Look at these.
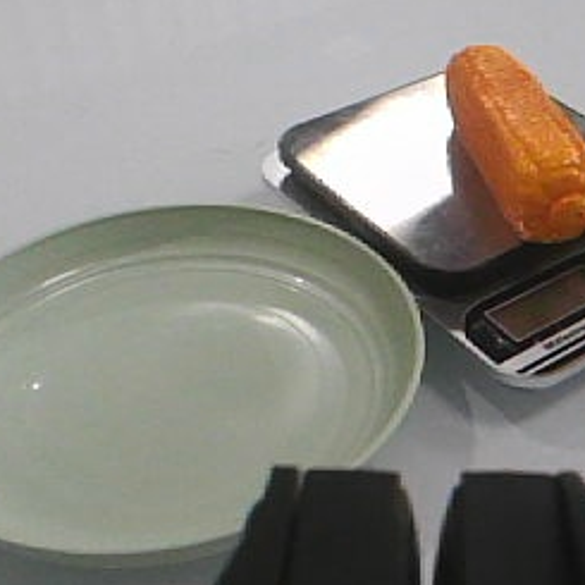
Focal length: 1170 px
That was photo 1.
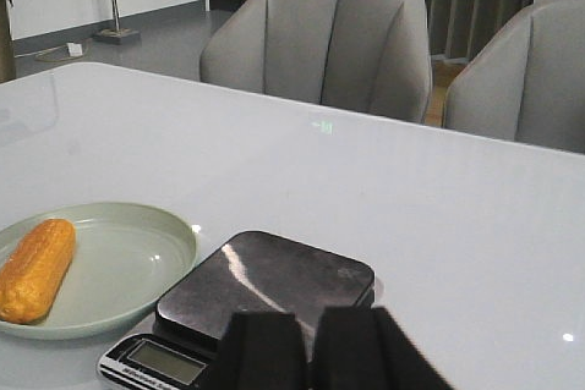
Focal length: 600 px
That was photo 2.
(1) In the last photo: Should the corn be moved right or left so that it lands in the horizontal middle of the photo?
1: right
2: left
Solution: 1
